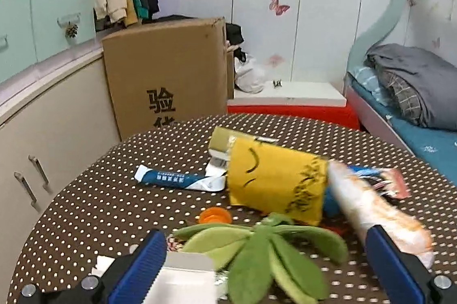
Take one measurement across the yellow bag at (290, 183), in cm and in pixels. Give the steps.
True span ≈ 9.2 cm
Opposite edges: (227, 166), (325, 193)
Span in the image = √((325 - 227)² + (193 - 166)²) = 102 px
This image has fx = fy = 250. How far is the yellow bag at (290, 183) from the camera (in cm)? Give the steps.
Depth = focal length × true span / span in the image = 250 × 9.2 / 102 = 22.5 cm
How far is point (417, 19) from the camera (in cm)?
130.9
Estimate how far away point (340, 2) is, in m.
1.275
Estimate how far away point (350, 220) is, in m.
0.201
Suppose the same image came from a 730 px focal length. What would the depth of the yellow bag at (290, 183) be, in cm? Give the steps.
Depth = focal length × true span / span in the image = 730 × 9.2 / 102 = 65.8 cm
